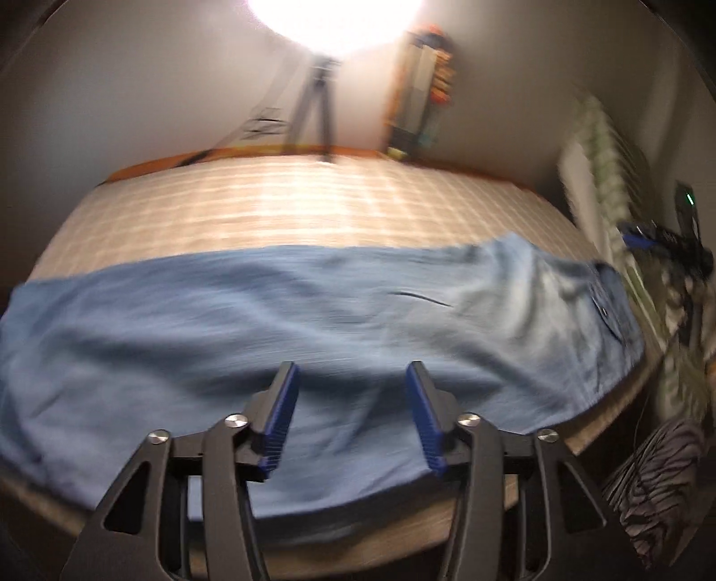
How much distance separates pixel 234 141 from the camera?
1.350 feet

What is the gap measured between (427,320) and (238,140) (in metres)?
0.451

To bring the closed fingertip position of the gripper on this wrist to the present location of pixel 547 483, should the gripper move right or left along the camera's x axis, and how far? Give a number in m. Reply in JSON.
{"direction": "right", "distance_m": 0.048}

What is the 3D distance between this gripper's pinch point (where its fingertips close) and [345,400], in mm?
41

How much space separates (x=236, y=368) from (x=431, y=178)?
17.36 inches

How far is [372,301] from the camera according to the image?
212 mm

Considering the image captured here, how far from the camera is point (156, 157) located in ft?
1.251

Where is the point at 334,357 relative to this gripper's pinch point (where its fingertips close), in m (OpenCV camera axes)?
(-0.012, 0.004, 0.044)

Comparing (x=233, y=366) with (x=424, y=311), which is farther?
(x=424, y=311)

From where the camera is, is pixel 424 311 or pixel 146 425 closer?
pixel 146 425

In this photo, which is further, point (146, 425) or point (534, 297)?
point (534, 297)

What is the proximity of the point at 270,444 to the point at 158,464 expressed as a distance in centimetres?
3.4

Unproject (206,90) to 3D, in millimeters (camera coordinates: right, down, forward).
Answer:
(-252, -353, 321)

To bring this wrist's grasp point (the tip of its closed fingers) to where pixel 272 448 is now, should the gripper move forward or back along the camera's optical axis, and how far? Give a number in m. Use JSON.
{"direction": "back", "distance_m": 0.063}

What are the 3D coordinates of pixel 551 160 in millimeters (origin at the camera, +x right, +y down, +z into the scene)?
(582, -405, 586)

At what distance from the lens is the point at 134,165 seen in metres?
0.362

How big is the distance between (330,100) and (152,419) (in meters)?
0.526

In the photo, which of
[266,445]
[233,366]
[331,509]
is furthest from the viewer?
[233,366]

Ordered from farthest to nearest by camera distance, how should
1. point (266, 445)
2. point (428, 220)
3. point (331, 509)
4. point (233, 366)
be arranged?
1. point (428, 220)
2. point (233, 366)
3. point (331, 509)
4. point (266, 445)

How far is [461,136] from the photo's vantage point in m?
0.513

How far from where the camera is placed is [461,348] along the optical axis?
20.2 cm

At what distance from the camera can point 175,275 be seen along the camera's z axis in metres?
0.192

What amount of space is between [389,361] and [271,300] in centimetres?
9.4

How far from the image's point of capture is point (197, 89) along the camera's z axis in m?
0.312

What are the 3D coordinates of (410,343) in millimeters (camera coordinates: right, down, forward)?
(40, 33, 194)

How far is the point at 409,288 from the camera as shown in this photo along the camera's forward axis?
228 mm

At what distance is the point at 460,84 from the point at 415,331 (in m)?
0.537
